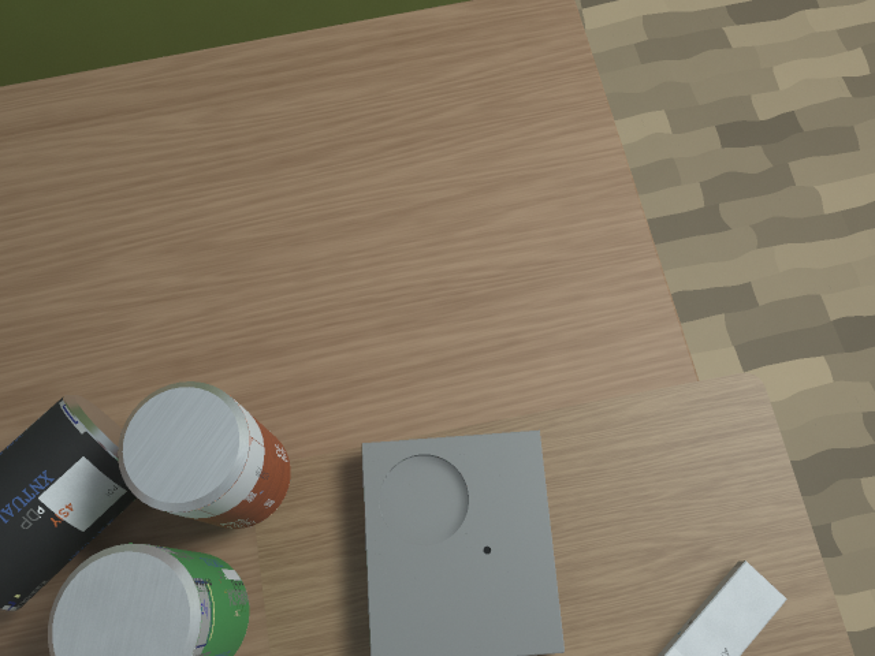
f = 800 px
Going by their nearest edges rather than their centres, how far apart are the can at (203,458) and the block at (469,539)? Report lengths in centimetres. 5 centimetres
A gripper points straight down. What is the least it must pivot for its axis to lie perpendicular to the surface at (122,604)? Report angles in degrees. 0°
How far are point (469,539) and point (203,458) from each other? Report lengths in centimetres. 17 centimetres
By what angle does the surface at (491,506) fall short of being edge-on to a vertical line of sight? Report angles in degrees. 90°
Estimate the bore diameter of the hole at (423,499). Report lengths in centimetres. 5 centimetres
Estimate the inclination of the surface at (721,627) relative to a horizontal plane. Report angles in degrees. 0°
